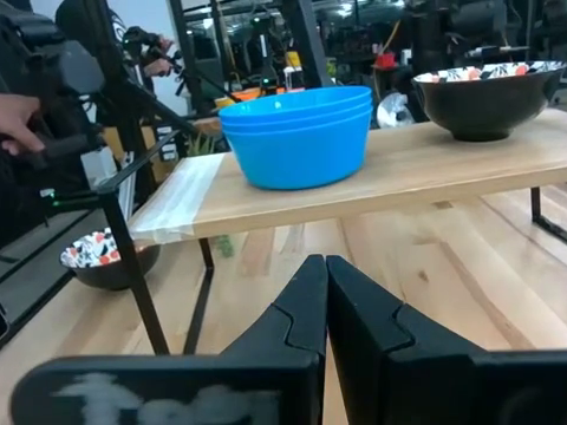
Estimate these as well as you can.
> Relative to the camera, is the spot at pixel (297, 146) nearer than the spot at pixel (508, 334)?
yes
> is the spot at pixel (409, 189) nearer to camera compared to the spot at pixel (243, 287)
yes
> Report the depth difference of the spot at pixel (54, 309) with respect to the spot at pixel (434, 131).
6.9 centimeters
